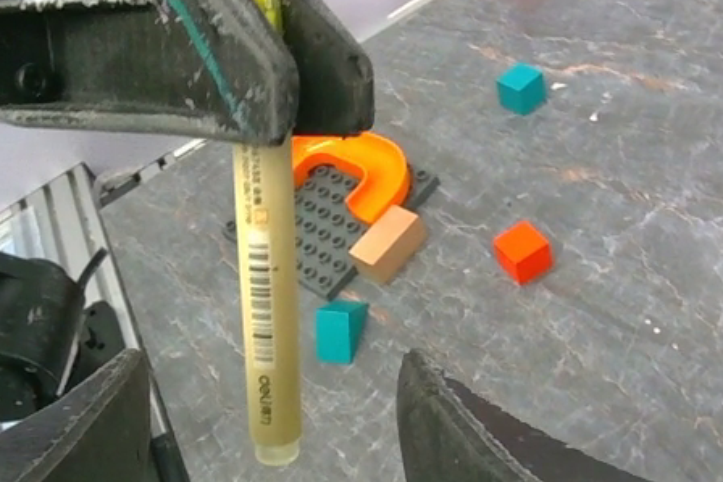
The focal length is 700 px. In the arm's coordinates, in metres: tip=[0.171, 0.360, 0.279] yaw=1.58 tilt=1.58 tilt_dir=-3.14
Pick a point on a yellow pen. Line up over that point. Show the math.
Yellow pen: at (265, 282)
Spot straight below the gripper: (273, 362)
Offset right in the image: about 0.007 m
Offset up in the image: about 0.002 m
Image right, in the arm's axes = (cos(yaw), sin(yaw)) = (cos(1.58), sin(1.58)) = (-0.009, 1.000)
Image up, in the arm's axes = (-sin(yaw), cos(yaw)) = (-1.000, -0.009)
Move = offset right * image right + offset up * image up = 0.007 * (-0.009, 1.000) + 0.002 * (-1.000, -0.009) = (-0.002, 0.007) m
New position = tip + move = (0.171, 0.360) + (-0.002, 0.007) = (0.169, 0.367) m
Length of the move = sqrt((-0.002)^2 + 0.007^2) = 0.007 m
Already lined up (within 0.02 m)? 0.007 < 0.02, so yes
